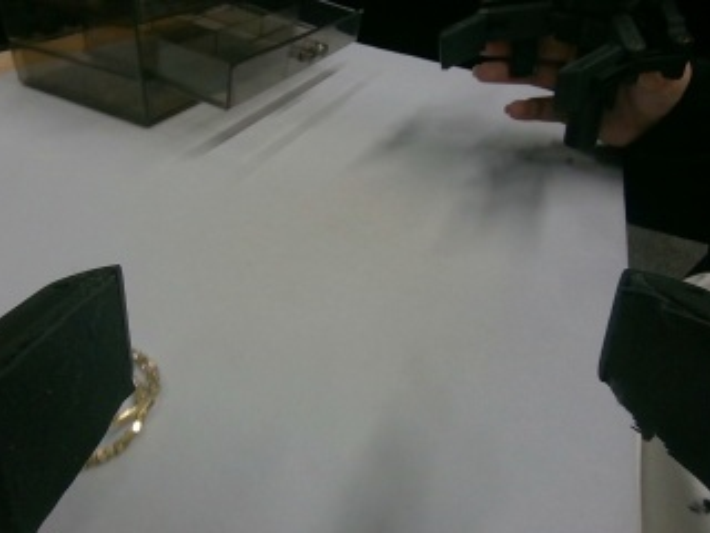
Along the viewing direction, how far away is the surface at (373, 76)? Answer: 505 mm
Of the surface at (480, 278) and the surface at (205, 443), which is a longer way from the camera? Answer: The surface at (480, 278)
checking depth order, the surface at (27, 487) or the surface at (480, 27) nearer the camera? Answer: The surface at (27, 487)
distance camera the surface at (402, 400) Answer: 203 mm
